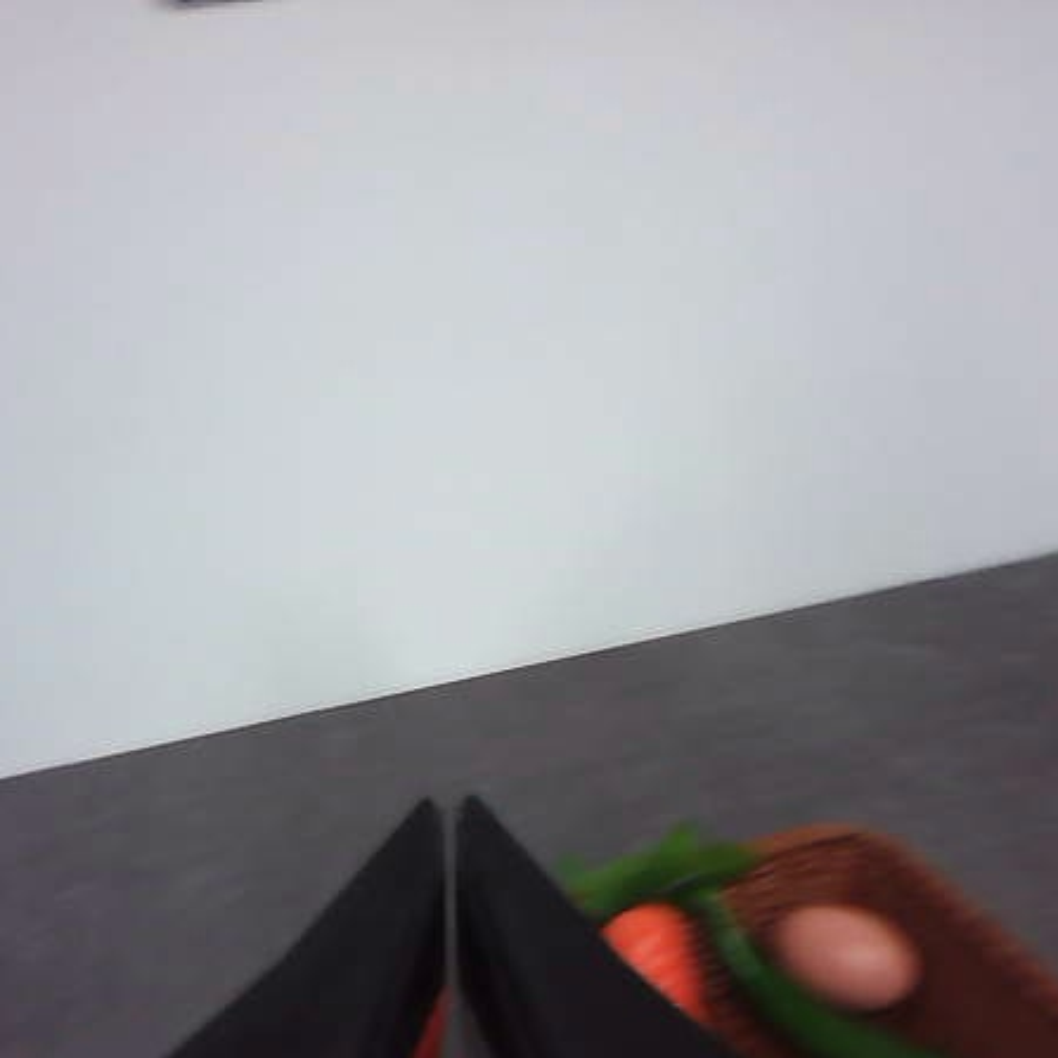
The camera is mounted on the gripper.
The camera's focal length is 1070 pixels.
I'm wondering how far the egg near (850,957) is from the carrot near (652,936).
(A) 8.7cm (B) 13.3cm (C) 20.1cm
(A) 8.7cm

Does a 8cm opening suffice to grasp the egg near (850,957) across its width?
(A) Yes (B) No
(A) Yes

How much does the egg near (850,957) measure along its longest side?
(A) 6.0cm (B) 22.3cm (C) 3.1cm (D) 11.6cm
(A) 6.0cm

i need the depth for the carrot near (652,936)
(A) 82.9cm (B) 46.0cm
(B) 46.0cm

